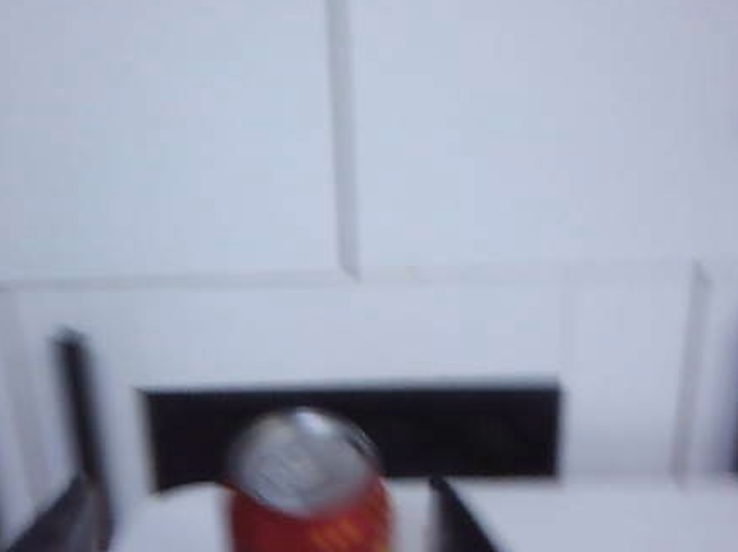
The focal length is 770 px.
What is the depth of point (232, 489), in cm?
28.7
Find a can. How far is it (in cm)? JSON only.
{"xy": [311, 523], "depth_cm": 27.1}
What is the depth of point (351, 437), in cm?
30.6
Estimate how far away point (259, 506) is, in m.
0.28
